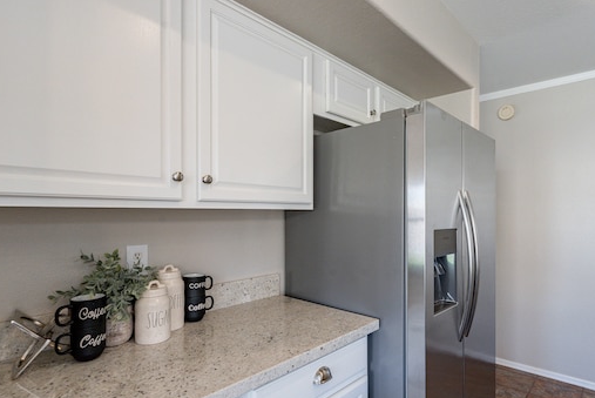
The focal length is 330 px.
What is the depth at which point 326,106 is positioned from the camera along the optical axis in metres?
1.52

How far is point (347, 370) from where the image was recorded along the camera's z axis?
115 centimetres

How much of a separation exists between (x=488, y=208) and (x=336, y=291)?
0.89 metres

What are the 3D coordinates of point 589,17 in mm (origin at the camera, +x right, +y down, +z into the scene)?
(1531, -951, 1633)

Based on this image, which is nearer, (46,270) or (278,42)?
(46,270)

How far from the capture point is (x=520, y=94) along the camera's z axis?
2.60 m

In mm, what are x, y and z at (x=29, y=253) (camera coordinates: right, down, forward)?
(-814, 169, 1093)

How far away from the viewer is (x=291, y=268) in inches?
66.3

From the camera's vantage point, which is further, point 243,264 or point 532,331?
point 532,331

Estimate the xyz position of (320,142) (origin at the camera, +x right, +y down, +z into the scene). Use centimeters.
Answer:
(11, -26, 153)

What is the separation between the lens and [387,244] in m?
1.24

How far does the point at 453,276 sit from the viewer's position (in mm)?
1326

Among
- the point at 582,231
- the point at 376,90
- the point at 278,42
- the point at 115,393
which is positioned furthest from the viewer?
the point at 582,231

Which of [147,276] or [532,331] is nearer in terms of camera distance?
[147,276]

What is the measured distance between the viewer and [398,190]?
4.01ft

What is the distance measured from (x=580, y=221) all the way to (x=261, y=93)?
2.51m

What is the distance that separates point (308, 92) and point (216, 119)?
0.47m

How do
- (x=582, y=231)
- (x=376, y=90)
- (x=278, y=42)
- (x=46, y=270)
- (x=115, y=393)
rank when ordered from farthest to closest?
(x=582, y=231) → (x=376, y=90) → (x=278, y=42) → (x=46, y=270) → (x=115, y=393)

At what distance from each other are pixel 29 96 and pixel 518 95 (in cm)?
308

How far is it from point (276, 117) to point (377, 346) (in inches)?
39.3

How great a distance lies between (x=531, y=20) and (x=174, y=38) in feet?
5.82

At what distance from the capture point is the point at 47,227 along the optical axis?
1.13m

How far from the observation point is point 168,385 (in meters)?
0.83
